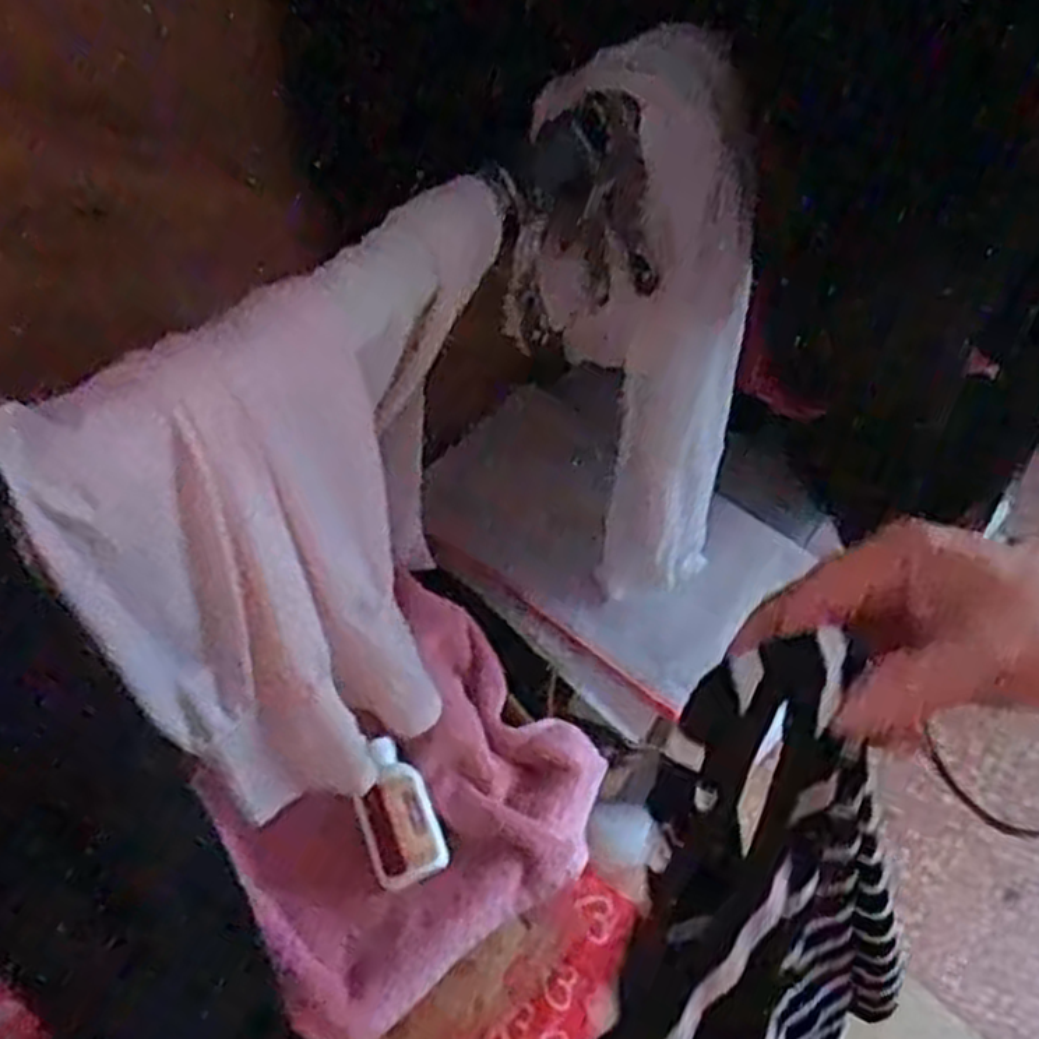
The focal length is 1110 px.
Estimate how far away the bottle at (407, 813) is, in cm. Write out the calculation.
Edge pixels: (371, 739), (419, 883)
Actual size ≈ 10.1 cm
Size in pixels = √((419 − 371)² + (883 − 739)²) = 152 px
Depth = focal length × actual size / size in pixels = 1110 × 10.1 / 152 = 73.8 cm
